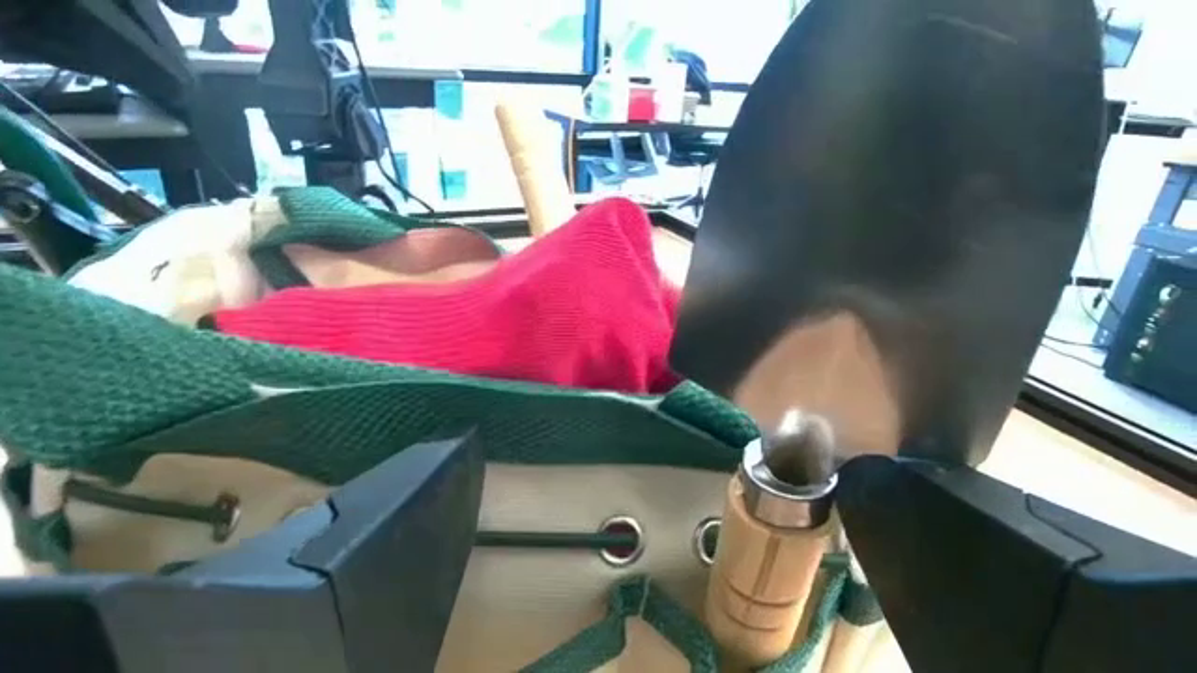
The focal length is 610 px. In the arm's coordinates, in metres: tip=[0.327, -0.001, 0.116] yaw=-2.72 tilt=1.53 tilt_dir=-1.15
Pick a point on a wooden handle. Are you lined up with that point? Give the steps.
Wooden handle: at (767, 558)
Going straight down, the gripper lands at: (662, 535)
Gap right in the picture ≈ 0.015 m
Gap up in the picture ≈ -0.017 m
Picture right, in the arm's axes = (cos(yaw), sin(yaw)) = (cos(-2.72), sin(-2.72)) = (-0.912, -0.409)
Picture up, in the arm's axes = (-sin(yaw), cos(yaw)) = (0.409, -0.912)
Move = gap right * picture right + gap up * picture up = 0.015 * (-0.912, -0.409) + (-0.017) * (0.409, -0.912) = (-0.021, 0.009) m
Target = tip + move = (0.327, -0.001) + (-0.021, 0.009) = (0.306, 0.008) m
Length of the move = sqrt((-0.021)^2 + 0.009^2) = 0.023 m
Lined up (within 0.02 m)? 0.023 >= 0.02, so no
